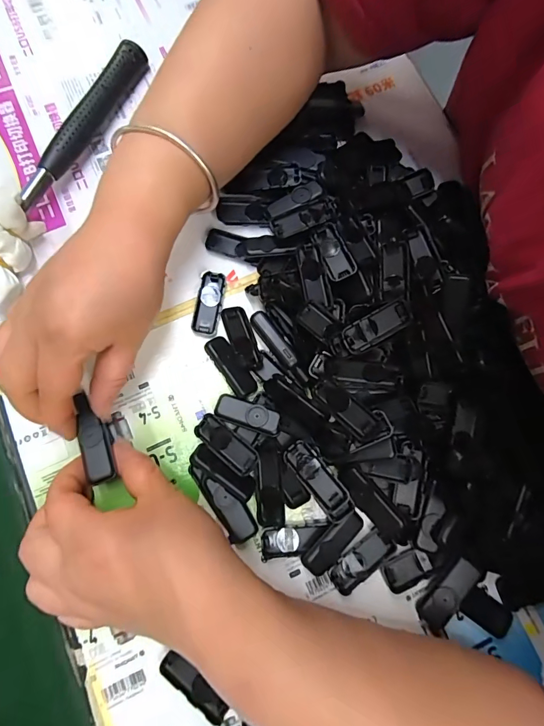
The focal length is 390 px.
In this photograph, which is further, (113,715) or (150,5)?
(150,5)

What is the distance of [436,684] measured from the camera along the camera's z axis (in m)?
0.199

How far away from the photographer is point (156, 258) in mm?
221

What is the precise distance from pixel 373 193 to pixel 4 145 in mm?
287

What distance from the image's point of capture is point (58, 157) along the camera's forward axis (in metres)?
0.266

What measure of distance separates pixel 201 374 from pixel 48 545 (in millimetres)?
132

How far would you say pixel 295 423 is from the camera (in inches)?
10.37

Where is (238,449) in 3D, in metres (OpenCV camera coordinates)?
(-0.023, 0.056, 0.263)

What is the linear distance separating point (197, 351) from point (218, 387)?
2.9 centimetres

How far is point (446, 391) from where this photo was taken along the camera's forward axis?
26.0 centimetres

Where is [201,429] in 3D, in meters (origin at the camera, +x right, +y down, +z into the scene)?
(-0.048, 0.043, 0.262)

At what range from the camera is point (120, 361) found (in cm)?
22.8

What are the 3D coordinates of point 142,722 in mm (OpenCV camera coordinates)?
(-77, 208, 240)

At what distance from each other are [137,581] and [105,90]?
0.332 meters

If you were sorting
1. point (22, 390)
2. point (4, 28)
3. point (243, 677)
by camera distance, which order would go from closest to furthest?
point (243, 677) → point (22, 390) → point (4, 28)

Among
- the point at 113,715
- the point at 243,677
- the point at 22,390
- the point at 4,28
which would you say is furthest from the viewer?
the point at 4,28

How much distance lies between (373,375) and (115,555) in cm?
18.0

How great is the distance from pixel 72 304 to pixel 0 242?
0.107 m

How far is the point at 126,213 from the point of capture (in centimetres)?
20.6

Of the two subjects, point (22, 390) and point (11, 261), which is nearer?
point (22, 390)

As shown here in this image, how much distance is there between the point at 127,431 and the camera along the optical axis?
0.863ft

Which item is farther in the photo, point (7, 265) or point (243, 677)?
point (7, 265)

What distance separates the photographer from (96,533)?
19.2 cm
